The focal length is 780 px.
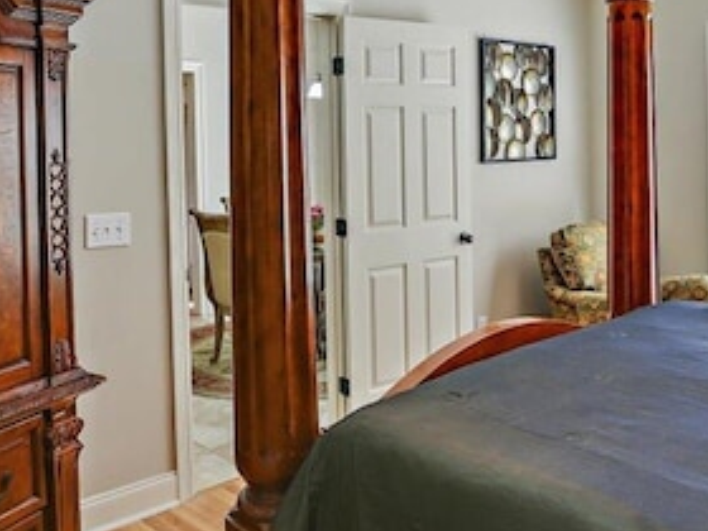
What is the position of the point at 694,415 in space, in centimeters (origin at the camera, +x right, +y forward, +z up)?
(74, 172, -32)

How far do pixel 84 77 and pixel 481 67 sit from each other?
2274mm

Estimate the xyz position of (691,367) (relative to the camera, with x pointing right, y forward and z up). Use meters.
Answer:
(0.87, 2.03, -0.26)

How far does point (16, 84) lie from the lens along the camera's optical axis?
7.24ft

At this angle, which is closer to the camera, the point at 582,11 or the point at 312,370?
the point at 312,370

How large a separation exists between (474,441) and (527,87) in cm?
334

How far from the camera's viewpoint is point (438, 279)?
4.08 metres

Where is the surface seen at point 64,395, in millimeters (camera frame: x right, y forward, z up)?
(-824, 2378, -358)

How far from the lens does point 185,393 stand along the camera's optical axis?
3.27 meters

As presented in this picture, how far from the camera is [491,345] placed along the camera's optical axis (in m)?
2.33

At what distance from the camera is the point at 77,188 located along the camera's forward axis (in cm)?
286

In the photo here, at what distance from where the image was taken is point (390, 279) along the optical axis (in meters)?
3.86

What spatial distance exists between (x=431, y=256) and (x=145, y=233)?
153 cm

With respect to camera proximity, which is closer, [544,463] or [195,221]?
[544,463]

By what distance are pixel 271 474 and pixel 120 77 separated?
171 centimetres

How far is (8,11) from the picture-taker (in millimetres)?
2148

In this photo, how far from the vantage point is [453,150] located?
4070mm

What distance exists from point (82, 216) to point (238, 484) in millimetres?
1331

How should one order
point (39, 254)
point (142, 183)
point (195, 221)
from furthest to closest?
point (195, 221) → point (142, 183) → point (39, 254)

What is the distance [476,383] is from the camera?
6.46 ft

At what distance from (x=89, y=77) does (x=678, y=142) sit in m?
3.33

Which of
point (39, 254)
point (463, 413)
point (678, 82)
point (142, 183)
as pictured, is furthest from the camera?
point (678, 82)
